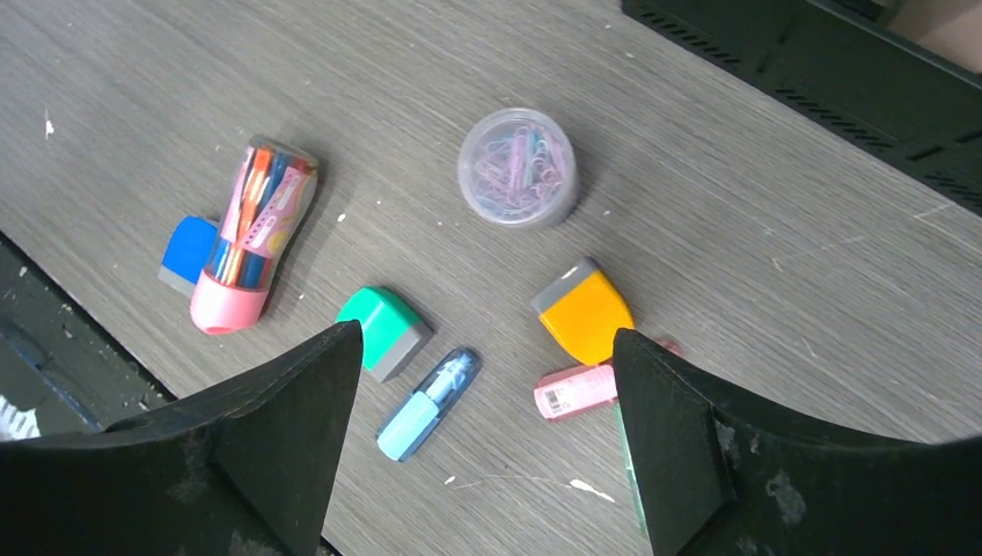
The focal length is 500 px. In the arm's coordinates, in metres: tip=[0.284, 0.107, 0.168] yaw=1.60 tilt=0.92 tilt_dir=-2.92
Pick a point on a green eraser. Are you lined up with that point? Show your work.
Green eraser: pixel (397, 333)
Where the gripper would land if it went straight down: (548, 312)
Error right in the picture ≈ -0.092 m
Error up in the picture ≈ -0.014 m
Picture right, in the arm's axes = (cos(yaw), sin(yaw)) = (cos(1.60), sin(1.60)) = (-0.029, 1.000)
Picture up, in the arm's axes = (-sin(yaw), cos(yaw)) = (-1.000, -0.029)
Move = error right × picture right + error up × picture up = -0.092 × (-0.029, 1.000) + (-0.014) × (-1.000, -0.029) = (0.017, -0.092) m
Target = tip + move = (0.284, 0.107) + (0.017, -0.092) = (0.301, 0.015) m
Length of the move = √(0.017² + (-0.092)²) = 0.094 m
Lined up (within 0.02 m)? 0.094 ≥ 0.02, so no
